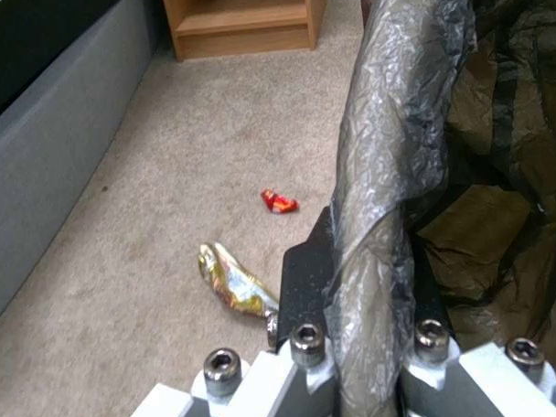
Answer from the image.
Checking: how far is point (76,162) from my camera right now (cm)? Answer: Somewhere near 87.5 cm.
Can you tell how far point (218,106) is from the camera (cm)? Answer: About 102.4 cm from the camera.
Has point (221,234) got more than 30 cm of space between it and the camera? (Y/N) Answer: Y
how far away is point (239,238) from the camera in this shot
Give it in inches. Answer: Depth: 29.2 in.
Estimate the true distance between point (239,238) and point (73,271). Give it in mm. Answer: They're about 274 mm apart.
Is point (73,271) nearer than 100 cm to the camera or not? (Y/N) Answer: Y
